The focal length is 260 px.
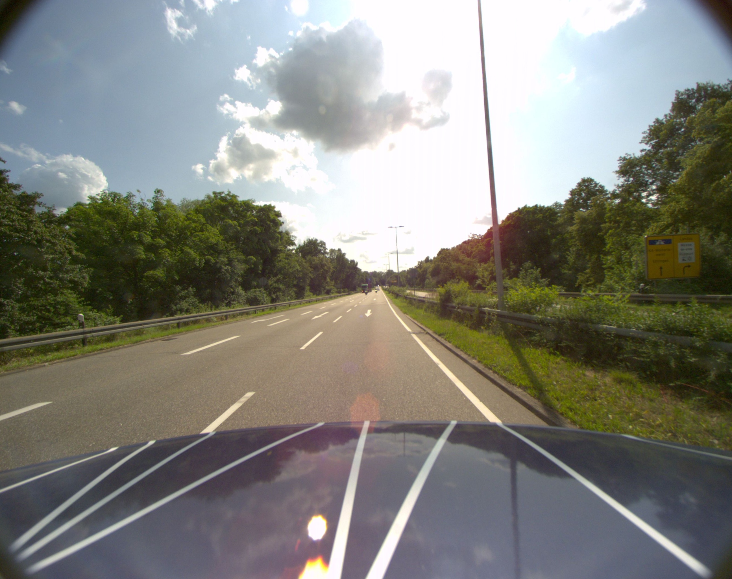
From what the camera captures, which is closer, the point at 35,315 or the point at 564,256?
the point at 35,315

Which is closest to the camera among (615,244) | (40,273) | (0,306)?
(0,306)

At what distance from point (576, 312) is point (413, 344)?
13.1 feet

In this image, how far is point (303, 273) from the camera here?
38666 mm

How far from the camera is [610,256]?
96.4 ft

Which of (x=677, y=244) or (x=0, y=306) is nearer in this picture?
(x=0, y=306)

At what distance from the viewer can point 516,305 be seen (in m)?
6.12

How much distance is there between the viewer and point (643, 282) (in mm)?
13853

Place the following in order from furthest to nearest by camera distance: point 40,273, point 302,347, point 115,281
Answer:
point 115,281
point 40,273
point 302,347

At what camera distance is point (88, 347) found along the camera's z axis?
896 cm

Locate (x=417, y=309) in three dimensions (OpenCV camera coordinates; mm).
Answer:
(3391, 1175, 17439)

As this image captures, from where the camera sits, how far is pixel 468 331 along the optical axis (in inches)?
329

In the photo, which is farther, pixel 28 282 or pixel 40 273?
pixel 40 273

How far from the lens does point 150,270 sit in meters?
17.6

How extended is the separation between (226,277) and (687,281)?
99.0ft

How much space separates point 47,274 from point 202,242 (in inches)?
408

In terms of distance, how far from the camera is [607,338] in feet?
13.1

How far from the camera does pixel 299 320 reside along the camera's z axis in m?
15.9

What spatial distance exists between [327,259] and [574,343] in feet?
178

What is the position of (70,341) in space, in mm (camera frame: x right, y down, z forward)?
(-9148, 1499, 7918)

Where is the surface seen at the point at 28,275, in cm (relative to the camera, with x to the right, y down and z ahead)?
(-1320, -65, 1000)

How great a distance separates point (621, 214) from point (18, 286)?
4230 cm

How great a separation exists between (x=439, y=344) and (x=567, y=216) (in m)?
51.4
